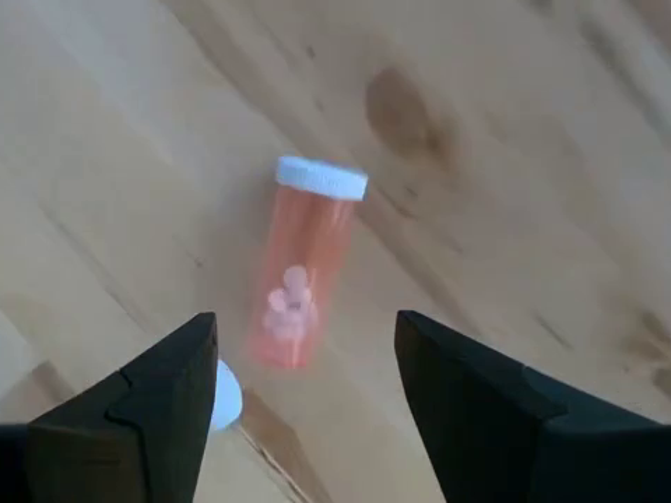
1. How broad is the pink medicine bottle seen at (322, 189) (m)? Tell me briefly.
The true width of the pink medicine bottle seen at (322, 189) is 0.024 meters.
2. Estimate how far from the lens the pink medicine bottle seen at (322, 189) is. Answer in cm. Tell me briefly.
The pink medicine bottle seen at (322, 189) is at a depth of 12.8 centimeters.
